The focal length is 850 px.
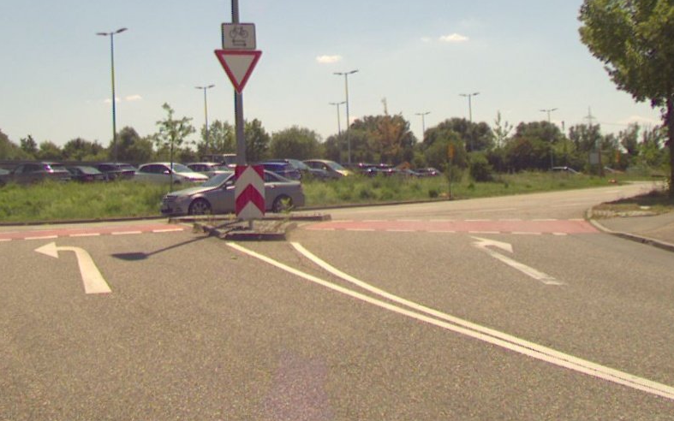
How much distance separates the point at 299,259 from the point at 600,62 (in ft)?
48.8

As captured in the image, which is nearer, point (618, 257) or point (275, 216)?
point (275, 216)

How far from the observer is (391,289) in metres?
10.3

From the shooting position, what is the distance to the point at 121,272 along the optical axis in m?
11.1

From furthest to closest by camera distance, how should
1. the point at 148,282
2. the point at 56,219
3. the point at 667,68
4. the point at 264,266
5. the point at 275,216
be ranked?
the point at 56,219 → the point at 667,68 → the point at 275,216 → the point at 264,266 → the point at 148,282

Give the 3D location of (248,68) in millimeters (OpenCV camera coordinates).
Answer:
(-1481, -2292, 14057)

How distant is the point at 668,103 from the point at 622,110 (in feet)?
3.63

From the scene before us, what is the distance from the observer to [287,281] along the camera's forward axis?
10249 mm

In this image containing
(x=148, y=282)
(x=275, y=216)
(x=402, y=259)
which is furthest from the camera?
(x=402, y=259)

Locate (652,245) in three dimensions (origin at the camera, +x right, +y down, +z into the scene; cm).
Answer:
(611, 60, 1783)

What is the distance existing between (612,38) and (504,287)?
15.9 metres

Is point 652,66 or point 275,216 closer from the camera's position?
point 275,216

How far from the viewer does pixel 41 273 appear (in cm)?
1114

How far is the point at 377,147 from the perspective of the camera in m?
45.2

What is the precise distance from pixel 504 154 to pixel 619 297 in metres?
47.7

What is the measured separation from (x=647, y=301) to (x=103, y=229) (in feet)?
79.1

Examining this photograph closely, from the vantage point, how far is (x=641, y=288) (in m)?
11.4

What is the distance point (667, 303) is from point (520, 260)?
480cm

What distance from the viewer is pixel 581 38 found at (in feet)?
80.0

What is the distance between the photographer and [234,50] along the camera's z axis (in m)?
14.0

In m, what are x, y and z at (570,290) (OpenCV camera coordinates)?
(2.79, 0.91, 10.92)

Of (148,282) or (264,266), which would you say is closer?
(148,282)

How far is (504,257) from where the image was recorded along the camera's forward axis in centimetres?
1542
